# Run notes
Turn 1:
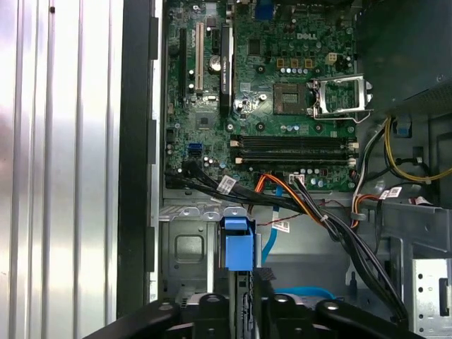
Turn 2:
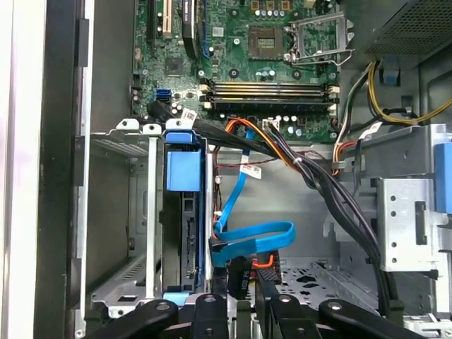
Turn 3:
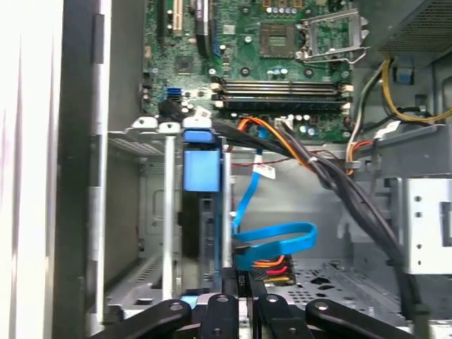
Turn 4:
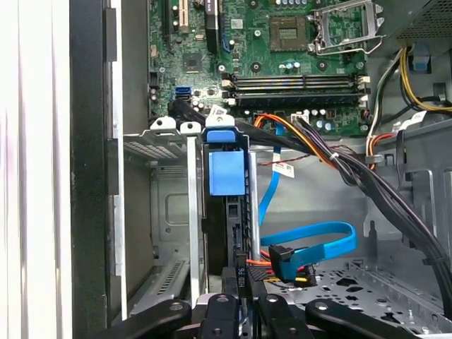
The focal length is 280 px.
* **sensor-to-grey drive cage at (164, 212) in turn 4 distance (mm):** 318
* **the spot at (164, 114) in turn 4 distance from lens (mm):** 307
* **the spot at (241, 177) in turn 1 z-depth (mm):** 349
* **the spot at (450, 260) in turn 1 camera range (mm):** 212
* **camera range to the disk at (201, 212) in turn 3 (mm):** 184
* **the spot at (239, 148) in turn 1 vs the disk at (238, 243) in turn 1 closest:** disk at (238, 243) in turn 1
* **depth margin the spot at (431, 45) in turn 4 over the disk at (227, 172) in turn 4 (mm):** 137
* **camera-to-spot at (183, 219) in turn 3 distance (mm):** 184
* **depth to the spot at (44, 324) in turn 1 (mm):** 353
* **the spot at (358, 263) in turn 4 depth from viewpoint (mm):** 314
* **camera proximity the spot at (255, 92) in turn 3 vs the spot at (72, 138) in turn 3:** spot at (72, 138) in turn 3
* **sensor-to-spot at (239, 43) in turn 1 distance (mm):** 362
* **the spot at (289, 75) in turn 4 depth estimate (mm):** 307
